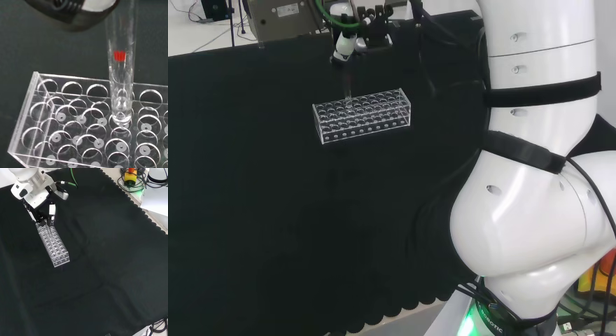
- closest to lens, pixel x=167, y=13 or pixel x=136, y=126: pixel x=136, y=126
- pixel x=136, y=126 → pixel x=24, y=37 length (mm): 205
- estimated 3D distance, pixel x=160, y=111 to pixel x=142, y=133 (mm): 30
